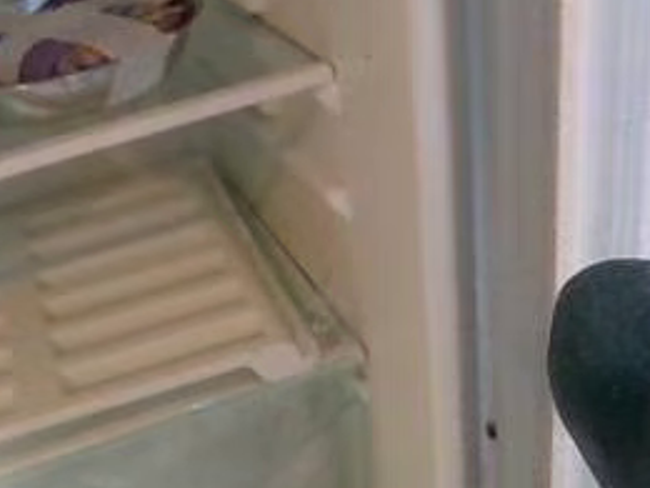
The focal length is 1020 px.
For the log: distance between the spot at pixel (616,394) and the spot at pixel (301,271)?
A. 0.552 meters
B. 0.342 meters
A
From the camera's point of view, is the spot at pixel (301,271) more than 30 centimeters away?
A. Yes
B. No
A
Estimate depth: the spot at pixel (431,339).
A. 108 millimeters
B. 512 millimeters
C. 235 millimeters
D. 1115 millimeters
B
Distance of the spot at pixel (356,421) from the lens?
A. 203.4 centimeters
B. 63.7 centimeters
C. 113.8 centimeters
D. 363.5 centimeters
B
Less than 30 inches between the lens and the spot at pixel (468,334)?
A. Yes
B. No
A
